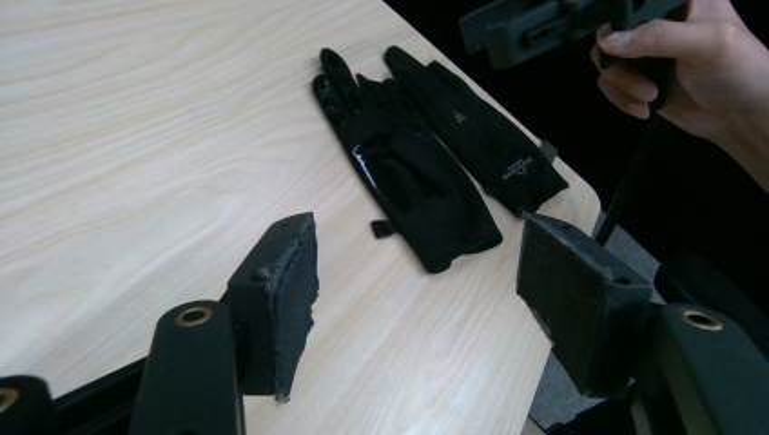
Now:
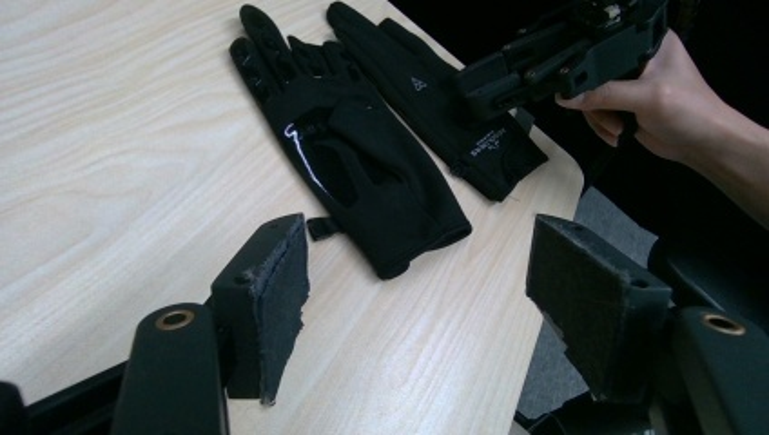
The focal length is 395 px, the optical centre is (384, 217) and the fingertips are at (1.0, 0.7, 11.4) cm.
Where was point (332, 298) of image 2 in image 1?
[390, 284]
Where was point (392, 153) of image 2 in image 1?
[438, 171]
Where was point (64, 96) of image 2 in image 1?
[197, 115]
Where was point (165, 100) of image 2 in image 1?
[266, 121]
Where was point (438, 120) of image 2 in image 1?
[475, 148]
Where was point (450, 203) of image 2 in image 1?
[485, 215]
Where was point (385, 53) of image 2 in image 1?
[432, 90]
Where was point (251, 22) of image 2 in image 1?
[329, 63]
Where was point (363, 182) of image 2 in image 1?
[415, 194]
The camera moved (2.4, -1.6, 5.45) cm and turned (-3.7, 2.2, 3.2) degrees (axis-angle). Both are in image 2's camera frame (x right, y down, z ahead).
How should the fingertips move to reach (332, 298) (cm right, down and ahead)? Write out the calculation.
In image 1: (390, 284)
Lens distortion: small
Without the rotation = (390, 284) rotated by (3.7, -2.2, -3.2) degrees = (378, 258)
Parallax in x = 378 - 332 = 46 px
Pixels from centre = 378 - 384 = -6 px
Depth = (focal length * move right - pixels from centre * move ahead) / parallax = (395 * 2.4 - (-6) * 5.45) / 46 = (948 - (-32.7)) / 46 = 980.7 / 46 = 21.3 cm
Right of the camera = (x - centre x) * depth / focal length = (332 - 384) * 21.3 / 395 = -2.8 cm
Down from the camera = (y - centre y) * depth / focal length = (298 - 217) * 21.3 / 395 = 4.4 cm
From the fingertips = (right, down, depth) - fingertips = (-2.8, 4.4, 21.3) - (1.0, 0.7, 11.4) = (-3.8, 3.7, 9.9) cm
Is that point where the fingertips would close? no
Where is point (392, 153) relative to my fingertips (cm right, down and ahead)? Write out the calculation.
In image 1: (438, 171)
Lens distortion: small
Without the rotation = (438, 171) rotated by (3.7, -2.2, -3.2) degrees = (420, 143)
Parallax in x = 420 - 392 = 28 px
Pixels from centre = 420 - 384 = 36 px
Depth = (focal length * move right - pixels from centre * move ahead) / parallax = (395 * 2.4 - 36 * 5.45) / 28 = (948 - 196.2) / 28 = 751.8 / 28 = 26.8 cm
Right of the camera = (x - centre x) * depth / focal length = (392 - 384) * 26.8 / 395 = 0.5 cm
Down from the camera = (y - centre y) * depth / focal length = (153 - 217) * 26.8 / 395 = -4.3 cm
From the fingertips = (right, down, depth) - fingertips = (0.5, -4.3, 26.8) - (1.0, 0.7, 11.4) = (-0.5, -5.0, 15.4) cm
Is that point where the fingertips would close? no
